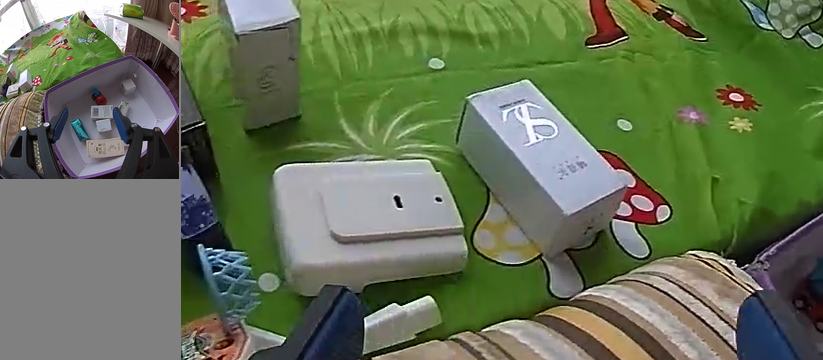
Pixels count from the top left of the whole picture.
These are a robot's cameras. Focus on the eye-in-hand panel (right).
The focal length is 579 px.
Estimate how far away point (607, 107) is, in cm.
37.0
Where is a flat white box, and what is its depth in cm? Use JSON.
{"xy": [370, 223], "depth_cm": 24.0}
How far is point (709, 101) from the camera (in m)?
0.401
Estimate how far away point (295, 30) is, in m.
0.260
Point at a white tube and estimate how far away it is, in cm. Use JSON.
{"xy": [403, 317], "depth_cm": 22.5}
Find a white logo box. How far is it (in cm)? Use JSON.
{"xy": [537, 178], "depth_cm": 26.6}
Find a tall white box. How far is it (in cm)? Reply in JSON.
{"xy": [256, 43], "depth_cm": 25.1}
